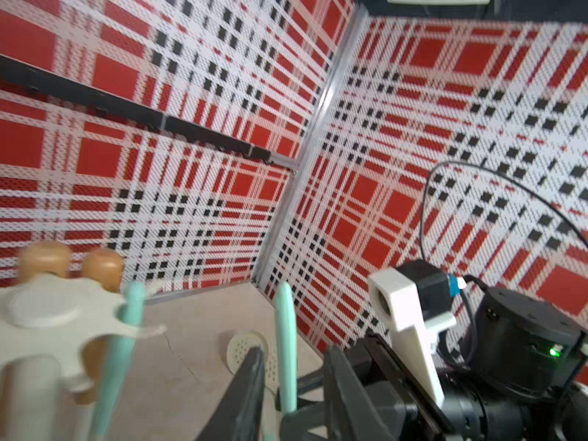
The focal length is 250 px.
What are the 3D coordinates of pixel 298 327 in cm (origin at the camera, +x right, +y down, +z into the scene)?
(1.8, 36.2, 90.0)

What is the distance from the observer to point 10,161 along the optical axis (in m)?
0.406

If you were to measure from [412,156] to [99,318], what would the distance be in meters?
0.727

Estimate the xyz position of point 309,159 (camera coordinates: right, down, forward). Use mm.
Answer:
(57, -204, 879)

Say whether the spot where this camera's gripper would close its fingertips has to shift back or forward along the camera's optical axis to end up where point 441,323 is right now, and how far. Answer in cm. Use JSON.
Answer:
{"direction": "forward", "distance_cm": 7.4}

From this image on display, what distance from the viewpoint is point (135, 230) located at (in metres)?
0.615

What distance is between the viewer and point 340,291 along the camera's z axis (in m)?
0.800

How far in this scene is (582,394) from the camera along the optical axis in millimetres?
194

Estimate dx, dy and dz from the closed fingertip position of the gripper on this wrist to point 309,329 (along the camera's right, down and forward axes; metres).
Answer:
(0.055, 0.305, 0.775)

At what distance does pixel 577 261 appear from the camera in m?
0.490

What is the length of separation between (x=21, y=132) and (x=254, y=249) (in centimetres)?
67.8

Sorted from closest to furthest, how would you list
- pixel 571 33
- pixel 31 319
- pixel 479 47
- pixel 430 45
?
pixel 31 319 < pixel 571 33 < pixel 479 47 < pixel 430 45

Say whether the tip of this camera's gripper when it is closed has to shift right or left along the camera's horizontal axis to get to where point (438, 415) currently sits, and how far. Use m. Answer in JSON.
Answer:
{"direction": "right", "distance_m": 0.097}

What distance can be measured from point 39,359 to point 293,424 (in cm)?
14.6

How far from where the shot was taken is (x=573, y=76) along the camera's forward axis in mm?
497

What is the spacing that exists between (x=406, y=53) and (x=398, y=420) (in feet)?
2.656

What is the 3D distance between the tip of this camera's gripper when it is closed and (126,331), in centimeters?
9.3

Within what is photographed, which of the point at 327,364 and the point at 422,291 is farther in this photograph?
the point at 422,291

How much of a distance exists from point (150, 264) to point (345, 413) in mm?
755

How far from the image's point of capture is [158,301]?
2.251 feet

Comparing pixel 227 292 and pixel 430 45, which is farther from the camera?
pixel 227 292

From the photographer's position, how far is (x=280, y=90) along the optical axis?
702 millimetres

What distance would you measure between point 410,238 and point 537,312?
19.74 inches

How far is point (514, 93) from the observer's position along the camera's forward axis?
21.72 inches

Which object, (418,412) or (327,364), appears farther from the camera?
(418,412)

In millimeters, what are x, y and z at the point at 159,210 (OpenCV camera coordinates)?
(-345, -24, 633)

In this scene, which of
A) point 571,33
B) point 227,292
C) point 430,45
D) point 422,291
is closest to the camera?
point 422,291
